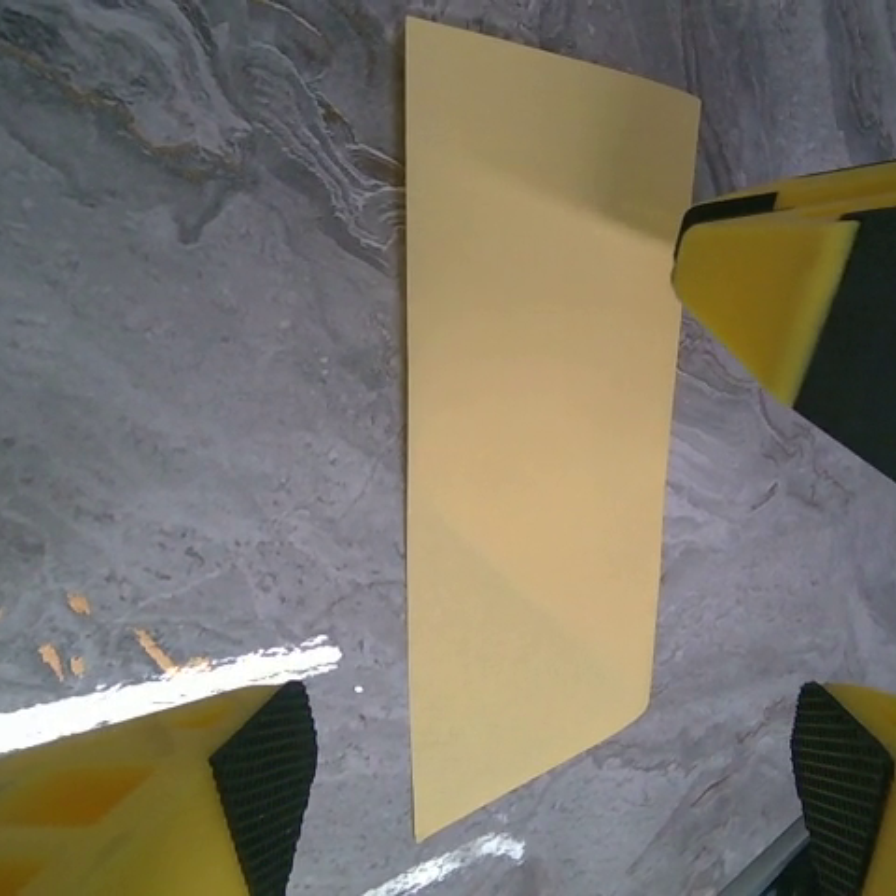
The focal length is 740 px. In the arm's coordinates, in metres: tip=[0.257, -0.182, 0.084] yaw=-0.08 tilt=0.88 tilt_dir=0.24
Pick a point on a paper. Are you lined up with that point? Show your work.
Paper: at (547, 163)
Going straight down, the gripper lands at: (261, 577)
Error right in the image ≈ 0.081 m
Error up in the image ≈ 0.086 m
Image right, in the arm's axes = (cos(yaw), sin(yaw)) = (cos(-0.08), sin(-0.08)) = (0.997, -0.080)
Image up, in the arm's axes = (-sin(yaw), cos(yaw)) = (0.080, 0.997)
Move = error right × image right + error up × image up = 0.081 × (0.997, -0.080) + 0.086 × (0.080, 0.997) = (0.088, 0.079) m
Target = tip + move = (0.257, -0.182) + (0.088, 0.079) = (0.345, -0.103) m
Distance to move = √(0.088² + 0.079²) = 0.118 m
Lined up (within 0.02 m)? 0.118 ≥ 0.02, so no
